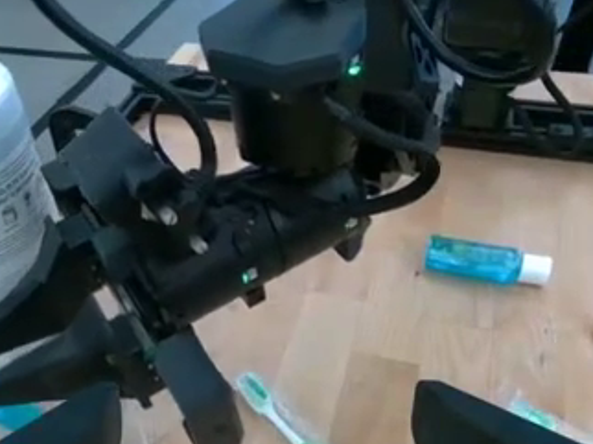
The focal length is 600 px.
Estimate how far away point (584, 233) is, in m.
0.492
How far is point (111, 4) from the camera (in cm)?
314.9
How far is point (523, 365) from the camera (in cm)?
41.0
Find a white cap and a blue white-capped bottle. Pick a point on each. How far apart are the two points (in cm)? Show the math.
White cap: pixel (538, 264), depth ≈ 44.9 cm
Blue white-capped bottle: pixel (496, 264), depth ≈ 45.3 cm
Gap in the image plane ≈ 3.0 cm
Depth gap = 45.3 - 44.9 = 0.4 cm
Distance = sqrt(gap in the image plane^2 + depth gap^2) = sqrt(3.0^2 + 0.4^2) = 3.0 cm
